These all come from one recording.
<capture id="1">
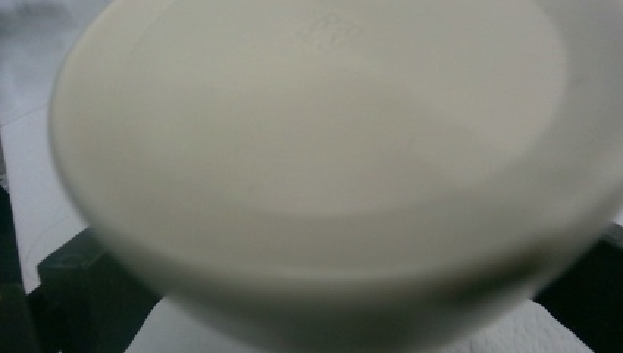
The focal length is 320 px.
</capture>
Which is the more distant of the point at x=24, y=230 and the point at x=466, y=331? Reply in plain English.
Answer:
For the point at x=24, y=230 versus the point at x=466, y=331, the deeper object is the point at x=24, y=230.
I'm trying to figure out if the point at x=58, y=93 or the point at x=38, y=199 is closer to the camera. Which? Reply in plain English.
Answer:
Of the point at x=58, y=93 and the point at x=38, y=199, the camera is closer to the point at x=38, y=199.
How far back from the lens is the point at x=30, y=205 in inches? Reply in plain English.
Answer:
Looking through the camera, the point at x=30, y=205 is about 6.9 in away.
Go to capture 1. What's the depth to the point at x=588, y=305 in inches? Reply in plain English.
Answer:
The distance from the camera to the point at x=588, y=305 is 2.6 in.
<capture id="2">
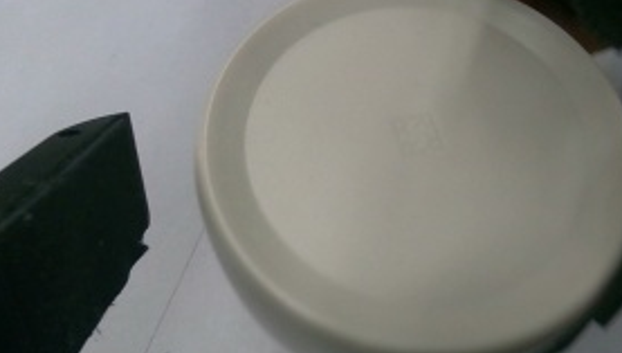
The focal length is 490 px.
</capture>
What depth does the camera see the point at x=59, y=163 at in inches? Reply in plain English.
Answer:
The camera sees the point at x=59, y=163 at a depth of 2.7 in.
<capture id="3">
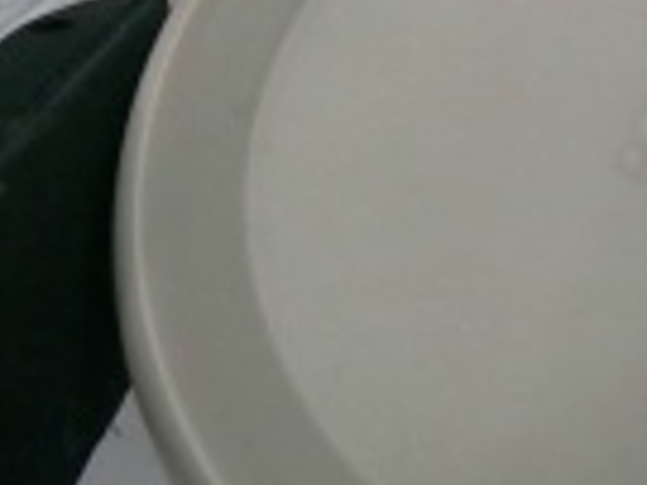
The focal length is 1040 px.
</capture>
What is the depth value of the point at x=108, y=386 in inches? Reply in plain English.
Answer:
The scene depth at the point at x=108, y=386 is 3.4 in.
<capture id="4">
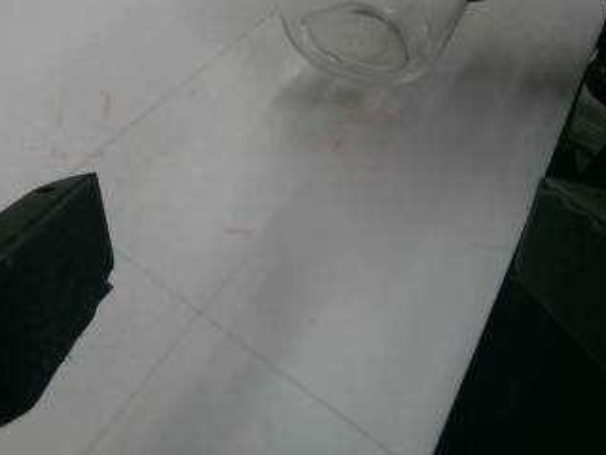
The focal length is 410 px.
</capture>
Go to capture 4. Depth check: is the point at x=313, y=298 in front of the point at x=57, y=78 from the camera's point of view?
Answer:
Yes.
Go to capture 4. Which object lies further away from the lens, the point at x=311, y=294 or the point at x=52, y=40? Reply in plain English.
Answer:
Between the point at x=52, y=40 and the point at x=311, y=294, the one that lies farther from the camera is the point at x=52, y=40.
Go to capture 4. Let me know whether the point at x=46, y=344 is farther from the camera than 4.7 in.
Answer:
No.
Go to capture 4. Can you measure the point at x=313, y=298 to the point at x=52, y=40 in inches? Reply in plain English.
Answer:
The 3D distance between the point at x=313, y=298 and the point at x=52, y=40 comes to 8.2 in.
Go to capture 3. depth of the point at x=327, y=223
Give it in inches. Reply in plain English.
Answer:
Relative to the camera, the point at x=327, y=223 sits at a depth of 3.0 in.
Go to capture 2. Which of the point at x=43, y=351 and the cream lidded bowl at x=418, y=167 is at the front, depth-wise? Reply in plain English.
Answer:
In the depth comparison of the point at x=43, y=351 and the cream lidded bowl at x=418, y=167, the closer one is the point at x=43, y=351.
